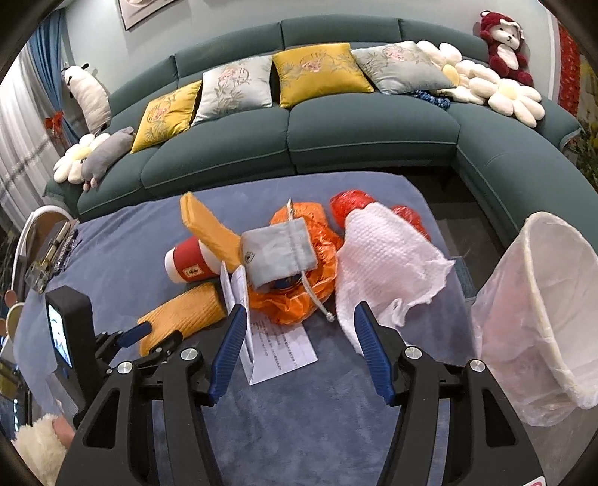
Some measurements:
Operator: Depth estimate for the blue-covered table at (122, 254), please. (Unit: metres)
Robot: 0.38
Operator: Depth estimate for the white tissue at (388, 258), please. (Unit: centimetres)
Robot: 19
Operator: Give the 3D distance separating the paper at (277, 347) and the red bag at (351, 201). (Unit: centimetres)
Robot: 18
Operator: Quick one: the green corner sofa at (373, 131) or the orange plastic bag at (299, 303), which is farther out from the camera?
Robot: green corner sofa
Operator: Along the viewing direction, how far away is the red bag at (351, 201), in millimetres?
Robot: 246
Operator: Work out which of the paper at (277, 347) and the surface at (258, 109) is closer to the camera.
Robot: paper at (277, 347)
